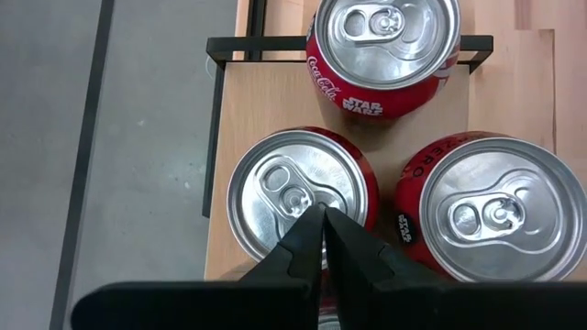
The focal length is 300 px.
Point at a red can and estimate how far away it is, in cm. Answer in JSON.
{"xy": [382, 49], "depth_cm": 11.1}
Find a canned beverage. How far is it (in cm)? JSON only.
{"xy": [492, 200], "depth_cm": 10.0}
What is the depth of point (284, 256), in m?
0.068
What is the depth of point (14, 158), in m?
1.470
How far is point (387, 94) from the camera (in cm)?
11.2
